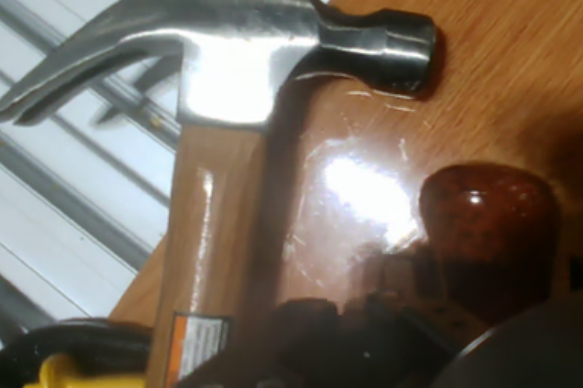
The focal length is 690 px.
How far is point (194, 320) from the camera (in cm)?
21.3
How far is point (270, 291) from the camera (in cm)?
25.7
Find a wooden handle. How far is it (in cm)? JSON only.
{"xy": [219, 160], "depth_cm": 21.8}
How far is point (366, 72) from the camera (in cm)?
22.7
